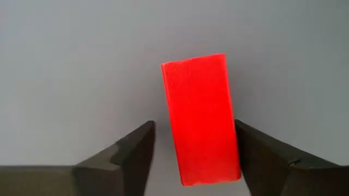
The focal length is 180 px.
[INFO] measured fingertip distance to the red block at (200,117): 2.8 cm
